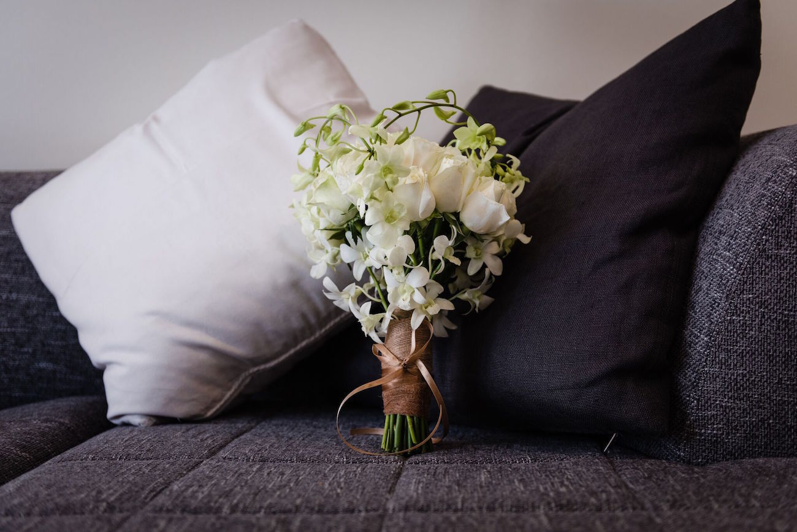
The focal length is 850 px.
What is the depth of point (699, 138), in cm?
87.1
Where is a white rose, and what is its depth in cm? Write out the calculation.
Pixel: (453, 182)
Opposite edges: (441, 212), (463, 156)
Size in pixels = sqrt((463 - 441)**2 + (212 - 156)**2) = 60 px
Actual size ~ 5.6 cm
Distance from the camera = focal length * actual size / size in pixels = 850 * 5.6 / 60 = 79.3 cm
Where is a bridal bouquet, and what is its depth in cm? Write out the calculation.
Pixel: (406, 239)
Opposite edges: (403, 103), (412, 450)
Size in pixels = sqrt((412 - 403)**2 + (450 - 103)**2) = 347 px
Actual size ~ 34.2 cm
Distance from the camera = focal length * actual size / size in pixels = 850 * 34.2 / 347 = 83.8 cm
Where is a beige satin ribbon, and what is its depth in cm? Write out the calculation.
Pixel: (390, 377)
Opposite edges: (366, 454), (430, 323)
Size in pixels = sqrt((430 - 366)**2 + (454 - 323)**2) = 146 px
Actual size ~ 14.6 cm
Distance from the camera = focal length * actual size / size in pixels = 850 * 14.6 / 146 = 85.0 cm
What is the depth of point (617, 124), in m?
0.906
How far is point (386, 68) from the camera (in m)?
1.374
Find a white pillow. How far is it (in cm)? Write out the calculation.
Pixel: (194, 234)
Opposite edges: (114, 419), (295, 21)
Size in pixels = sqrt((295 - 114)**2 + (419 - 21)**2) = 437 px
Actual size ~ 52.0 cm
Distance from the camera = focal length * actual size / size in pixels = 850 * 52.0 / 437 = 101.1 cm
